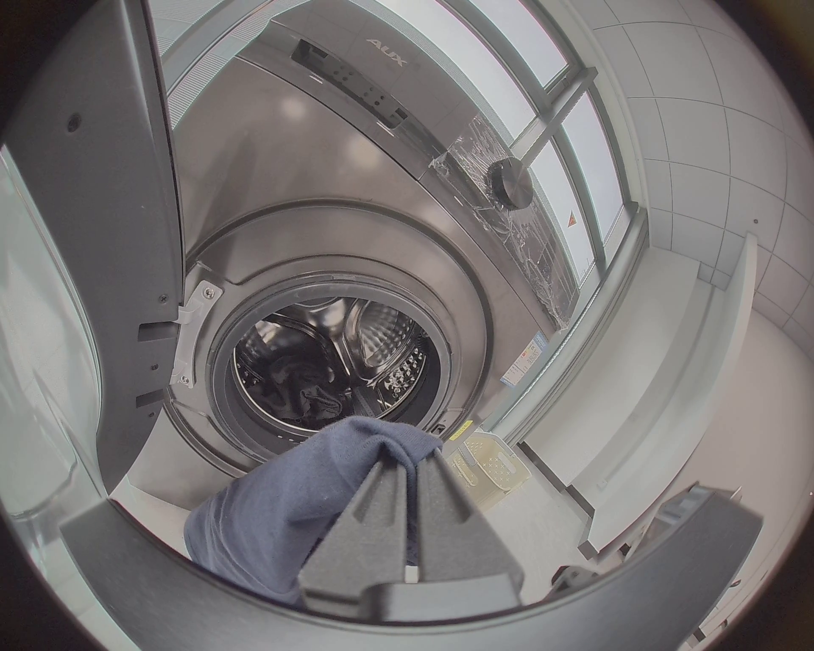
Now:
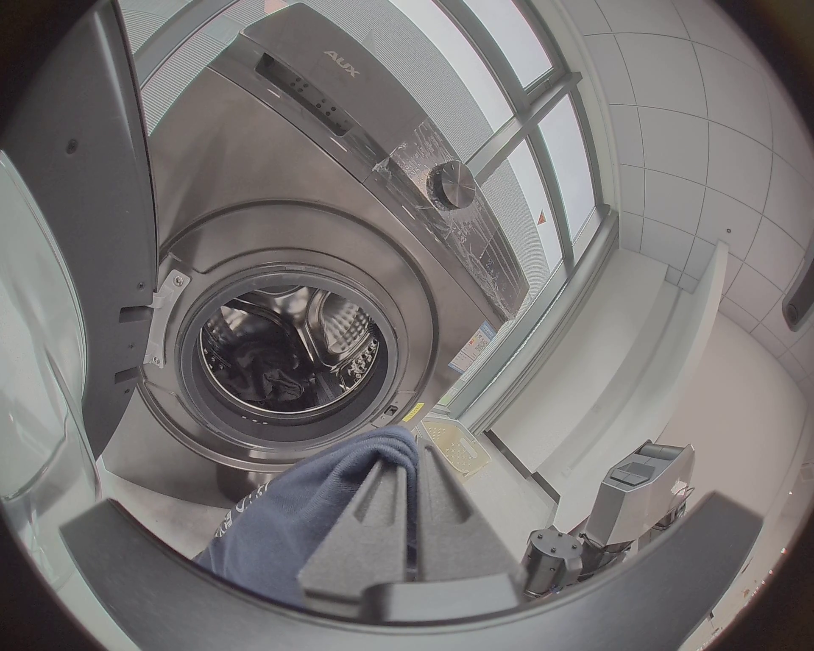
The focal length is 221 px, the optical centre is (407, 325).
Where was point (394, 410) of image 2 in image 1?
[442, 428]
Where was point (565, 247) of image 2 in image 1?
[596, 248]
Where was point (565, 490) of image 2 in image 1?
[600, 503]
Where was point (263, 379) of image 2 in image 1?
[300, 396]
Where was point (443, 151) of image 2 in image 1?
[498, 147]
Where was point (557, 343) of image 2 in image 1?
[592, 349]
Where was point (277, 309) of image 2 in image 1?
[313, 322]
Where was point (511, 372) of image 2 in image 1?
[546, 381]
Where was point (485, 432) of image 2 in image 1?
[518, 445]
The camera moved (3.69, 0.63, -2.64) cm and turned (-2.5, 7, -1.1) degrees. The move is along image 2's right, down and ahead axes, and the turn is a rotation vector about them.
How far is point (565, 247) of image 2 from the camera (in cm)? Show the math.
Match in image 1: (596, 248)
Lens distortion: too large to triangulate
Depth ≈ 181.8 cm
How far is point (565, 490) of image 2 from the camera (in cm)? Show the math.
Match in image 1: (600, 503)
Lens distortion: too large to triangulate
Depth ≈ 164.8 cm
